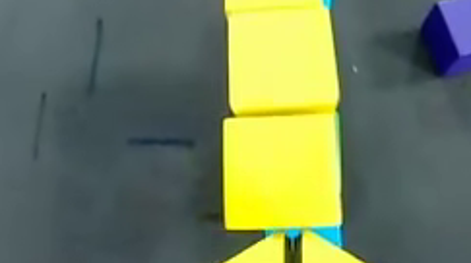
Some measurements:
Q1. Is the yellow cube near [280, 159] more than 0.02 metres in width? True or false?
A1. True.

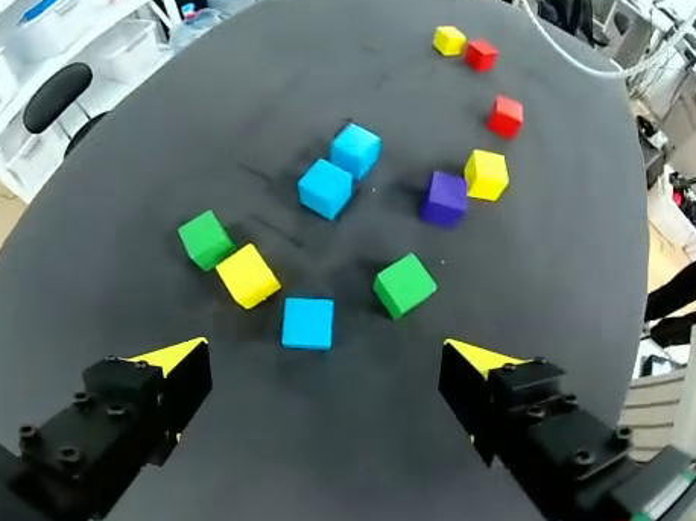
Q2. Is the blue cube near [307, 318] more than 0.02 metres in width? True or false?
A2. True.

